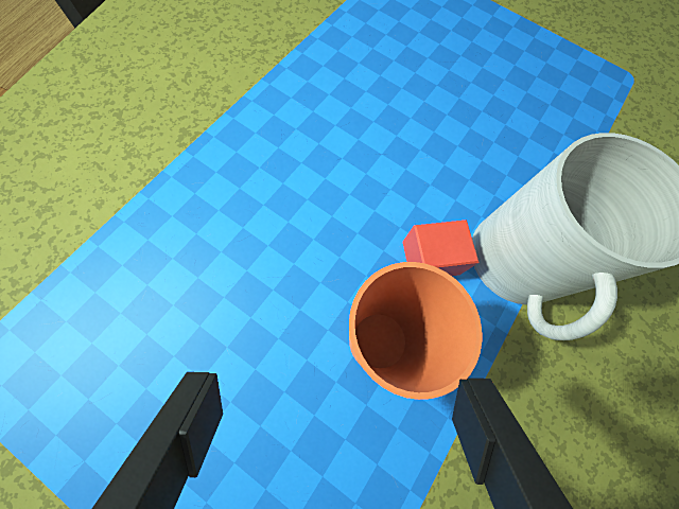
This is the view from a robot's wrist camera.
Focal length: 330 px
Q: distance from camera to the block at (441, 246) in centimeters? A rough figure will do. Digits only.
A: 25
Q: Report the depth difference of the cup at (415, 330) with respect to the mug at (558, 250). In centimeters, please. A rough figure will do. Digits only.
A: 4
Q: does the spot at pixel (169, 0) sit further than 20 cm away from the lens
Return a boolean.
A: True
Q: Roughly how much farther back than the spot at pixel (510, 363) is the spot at pixel (542, 49) in centimeters? A rough figure will do. Digits only.
A: 12
Q: For this image, is the camera closer to the spot at pixel (630, 497) or not, when compared with the spot at pixel (521, 69)? Return a boolean.
A: True
